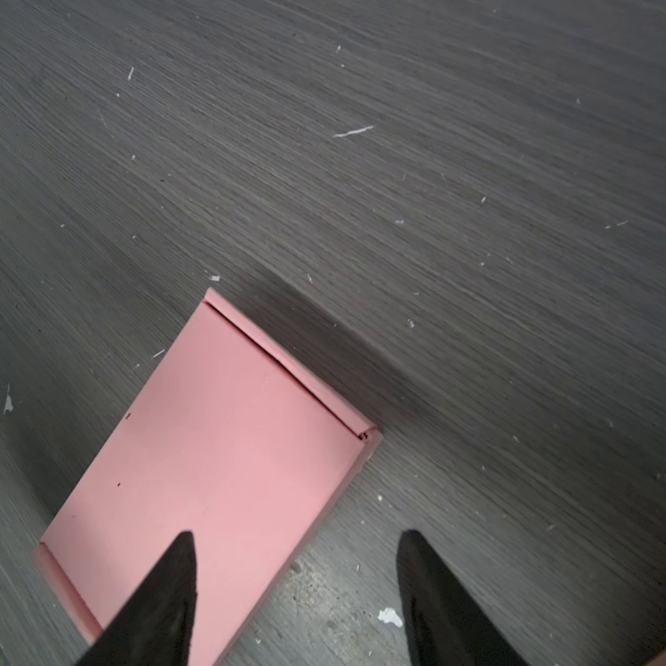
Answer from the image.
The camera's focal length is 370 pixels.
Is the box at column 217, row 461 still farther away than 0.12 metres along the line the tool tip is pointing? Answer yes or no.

no

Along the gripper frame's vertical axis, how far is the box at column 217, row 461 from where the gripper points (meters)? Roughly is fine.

0.04 metres down

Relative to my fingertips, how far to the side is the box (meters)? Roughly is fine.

0.04 metres left

